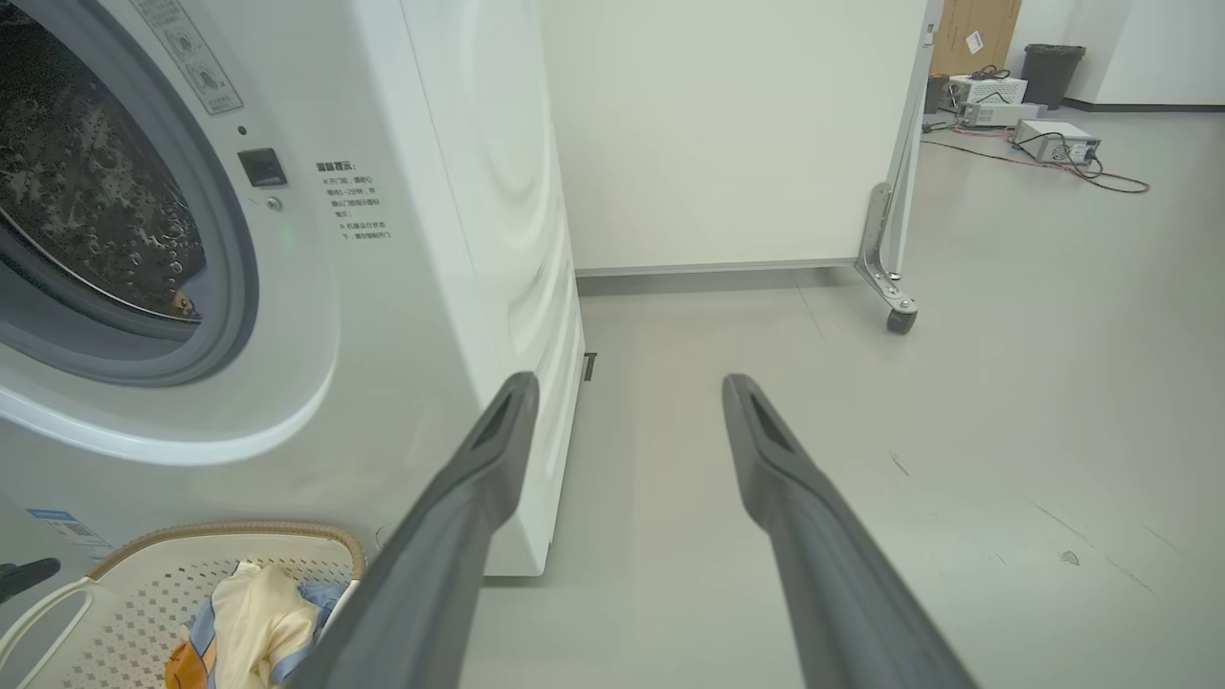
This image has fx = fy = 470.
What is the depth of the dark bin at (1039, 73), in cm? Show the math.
Real size ≈ 22.7 cm
Edge pixels: (1022, 71), (1071, 78)
Size in the image = √((1071 − 1022)² + (78 − 71)²) = 49 px
Depth = focal length × real size / size in the image = 470 × 22.7 / 49 = 217.7 cm
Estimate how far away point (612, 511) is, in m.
0.594
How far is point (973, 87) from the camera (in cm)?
207.2
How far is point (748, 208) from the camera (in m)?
0.879
